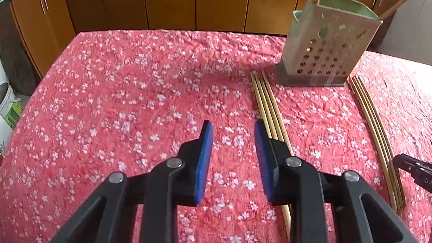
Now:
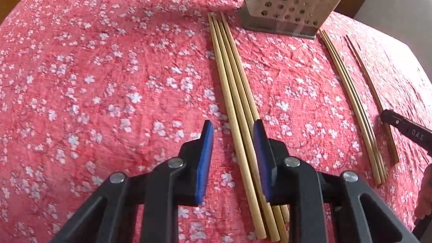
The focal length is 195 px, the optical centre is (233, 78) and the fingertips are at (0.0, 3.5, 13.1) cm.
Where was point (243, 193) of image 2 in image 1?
[283, 223]
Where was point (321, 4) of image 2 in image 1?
[349, 56]
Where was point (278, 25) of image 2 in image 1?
[312, 79]
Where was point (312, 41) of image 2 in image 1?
[342, 88]
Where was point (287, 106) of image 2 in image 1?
[320, 154]
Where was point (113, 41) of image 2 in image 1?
[171, 102]
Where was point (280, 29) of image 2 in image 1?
[313, 83]
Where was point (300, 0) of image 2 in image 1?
[330, 57]
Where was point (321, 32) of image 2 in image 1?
[350, 78]
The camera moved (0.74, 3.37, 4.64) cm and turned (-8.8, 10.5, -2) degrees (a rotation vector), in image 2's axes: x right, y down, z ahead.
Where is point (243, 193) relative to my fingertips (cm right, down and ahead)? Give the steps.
Match in image 1: (283, 223)
Lens distortion: too large to triangulate
Depth ≈ 13.5 cm
Right of the camera ≈ 0.8 cm
Down from the camera ≈ 9.0 cm
From the fingertips = (right, down, depth) − fingertips = (0.8, 9.0, 13.5) − (0.0, 3.5, 13.1) = (0.8, 5.5, 0.4) cm
Between the fingers? no
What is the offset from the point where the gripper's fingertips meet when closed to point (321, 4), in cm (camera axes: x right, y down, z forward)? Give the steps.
Match in image 1: (349, 56)
Lens distortion: too large to triangulate
Depth ≈ 24.3 cm
Right of the camera ≈ 12.5 cm
Down from the camera ≈ -10.5 cm
From the fingertips = (right, down, depth) − fingertips = (12.5, -10.5, 24.3) − (0.0, 3.5, 13.1) = (12.5, -14.0, 11.2) cm
Between the fingers? no
